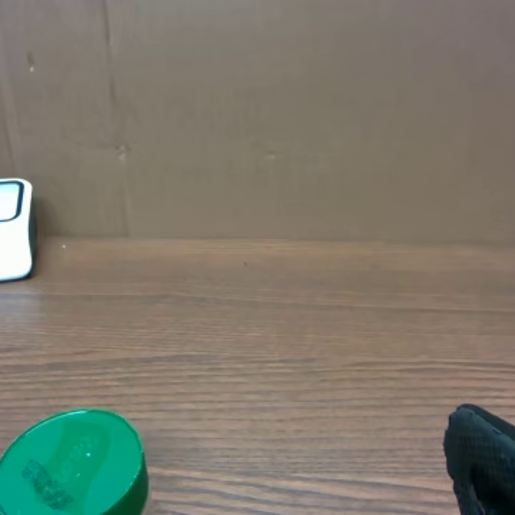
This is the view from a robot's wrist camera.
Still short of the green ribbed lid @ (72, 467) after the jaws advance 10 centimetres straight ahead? No.
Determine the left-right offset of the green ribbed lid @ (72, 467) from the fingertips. Left: 2.7 inches.
